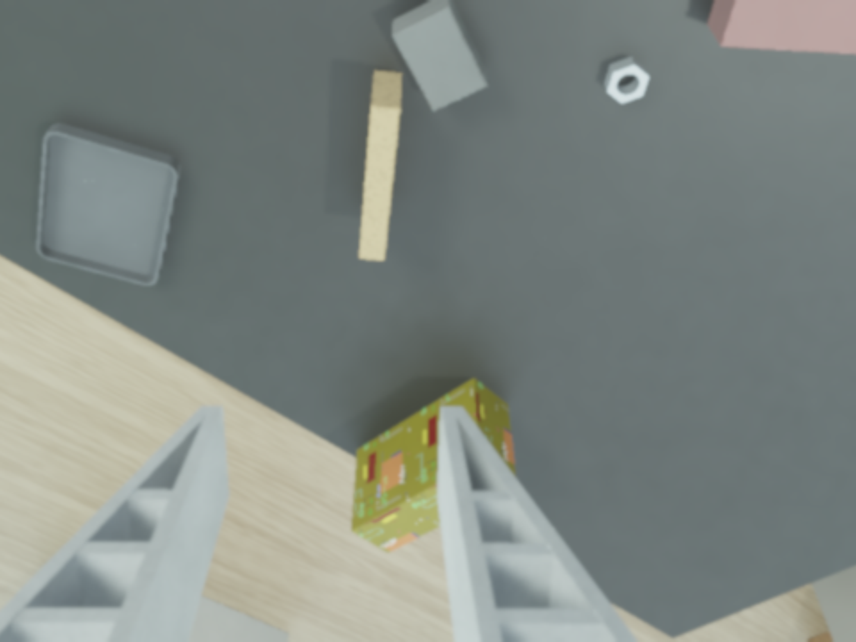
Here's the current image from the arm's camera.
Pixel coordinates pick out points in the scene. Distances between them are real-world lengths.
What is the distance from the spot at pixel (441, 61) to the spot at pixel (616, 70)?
0.095 m.
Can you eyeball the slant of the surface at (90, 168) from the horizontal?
0°.
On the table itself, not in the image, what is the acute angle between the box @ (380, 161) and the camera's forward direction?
7°.
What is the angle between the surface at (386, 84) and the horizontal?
90°.
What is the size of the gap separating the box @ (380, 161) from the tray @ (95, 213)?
0.112 m.
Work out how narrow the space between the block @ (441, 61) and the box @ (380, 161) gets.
0.010 m.
